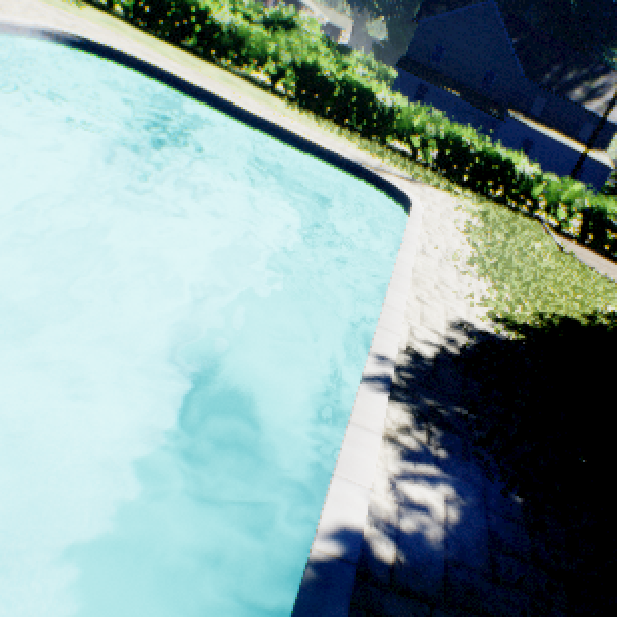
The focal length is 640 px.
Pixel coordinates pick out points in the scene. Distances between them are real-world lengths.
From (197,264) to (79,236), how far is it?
2420mm

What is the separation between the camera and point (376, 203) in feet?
60.5

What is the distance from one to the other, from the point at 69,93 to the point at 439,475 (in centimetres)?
1677

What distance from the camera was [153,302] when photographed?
481 inches

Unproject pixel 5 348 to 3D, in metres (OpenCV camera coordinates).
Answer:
(-3.78, 0.57, 9.07)

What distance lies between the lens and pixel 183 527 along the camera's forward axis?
7.02 m

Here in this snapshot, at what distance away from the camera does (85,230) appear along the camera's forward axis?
14301mm

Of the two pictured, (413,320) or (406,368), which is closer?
(406,368)

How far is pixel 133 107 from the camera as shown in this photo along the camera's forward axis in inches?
766

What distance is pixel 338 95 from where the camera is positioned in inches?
1001

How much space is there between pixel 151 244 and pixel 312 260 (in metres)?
5.57

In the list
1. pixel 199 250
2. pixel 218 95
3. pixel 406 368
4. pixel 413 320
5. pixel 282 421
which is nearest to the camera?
pixel 406 368

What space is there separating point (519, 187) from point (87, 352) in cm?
1992

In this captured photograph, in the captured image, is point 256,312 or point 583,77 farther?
point 583,77

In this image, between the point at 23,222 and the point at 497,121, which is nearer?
the point at 23,222

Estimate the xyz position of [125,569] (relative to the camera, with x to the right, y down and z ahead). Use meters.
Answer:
(-1.66, 2.47, 6.24)

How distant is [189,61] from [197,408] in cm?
1713

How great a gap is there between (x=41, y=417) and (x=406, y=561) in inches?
209

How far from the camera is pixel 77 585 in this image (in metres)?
5.91

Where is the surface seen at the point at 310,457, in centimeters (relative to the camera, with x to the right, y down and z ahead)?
(8, 215, 921)

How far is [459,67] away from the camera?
57.7 m

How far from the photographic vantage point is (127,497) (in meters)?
7.18

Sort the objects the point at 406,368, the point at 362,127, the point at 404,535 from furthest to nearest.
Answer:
1. the point at 362,127
2. the point at 406,368
3. the point at 404,535
